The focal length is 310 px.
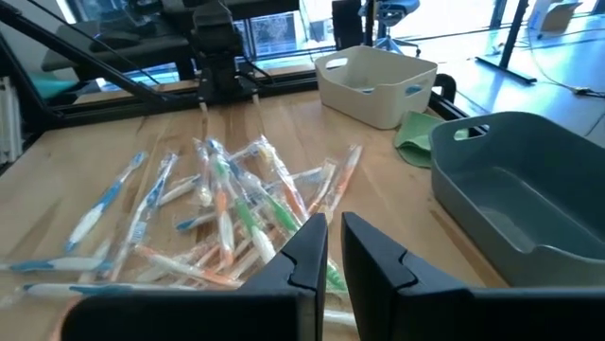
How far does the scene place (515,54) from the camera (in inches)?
124.90

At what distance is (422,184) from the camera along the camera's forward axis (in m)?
0.394

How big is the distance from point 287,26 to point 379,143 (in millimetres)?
3461

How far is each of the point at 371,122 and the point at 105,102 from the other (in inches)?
21.47

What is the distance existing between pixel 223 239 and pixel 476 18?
14.927 ft

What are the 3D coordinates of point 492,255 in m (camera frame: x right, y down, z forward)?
(0.172, 0.079, 0.285)

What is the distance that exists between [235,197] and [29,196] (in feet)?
1.034

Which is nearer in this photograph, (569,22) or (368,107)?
(368,107)

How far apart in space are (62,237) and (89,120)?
1.102 feet

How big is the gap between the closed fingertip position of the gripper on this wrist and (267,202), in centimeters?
23.5

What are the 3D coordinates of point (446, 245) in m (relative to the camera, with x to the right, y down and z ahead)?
(0.143, 0.077, 0.315)

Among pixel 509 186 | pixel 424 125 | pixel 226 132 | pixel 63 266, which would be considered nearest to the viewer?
pixel 63 266

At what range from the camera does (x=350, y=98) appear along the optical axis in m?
0.527

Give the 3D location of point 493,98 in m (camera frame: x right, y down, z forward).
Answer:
(1.510, -0.592, 2.472)

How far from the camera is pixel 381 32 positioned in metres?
3.435

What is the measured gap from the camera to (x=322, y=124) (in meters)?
0.541

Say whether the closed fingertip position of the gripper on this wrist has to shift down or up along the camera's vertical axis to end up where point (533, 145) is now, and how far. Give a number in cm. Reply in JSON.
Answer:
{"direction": "up", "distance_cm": 4.9}

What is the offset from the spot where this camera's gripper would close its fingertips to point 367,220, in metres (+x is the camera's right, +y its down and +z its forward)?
(0.057, 0.038, 0.242)

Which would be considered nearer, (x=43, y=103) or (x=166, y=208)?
(x=166, y=208)

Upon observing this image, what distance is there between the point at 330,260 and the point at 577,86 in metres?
3.149

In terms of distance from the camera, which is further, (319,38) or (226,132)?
(319,38)

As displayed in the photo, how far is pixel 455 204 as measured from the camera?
0.322 m

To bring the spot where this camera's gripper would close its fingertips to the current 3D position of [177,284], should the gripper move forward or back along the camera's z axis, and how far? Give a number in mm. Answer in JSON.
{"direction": "forward", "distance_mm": 170}

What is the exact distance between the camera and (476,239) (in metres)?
0.303

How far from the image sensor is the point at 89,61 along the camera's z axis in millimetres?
546

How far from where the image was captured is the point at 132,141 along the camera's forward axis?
1.756ft

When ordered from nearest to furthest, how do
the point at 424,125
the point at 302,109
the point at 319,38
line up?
1. the point at 424,125
2. the point at 302,109
3. the point at 319,38
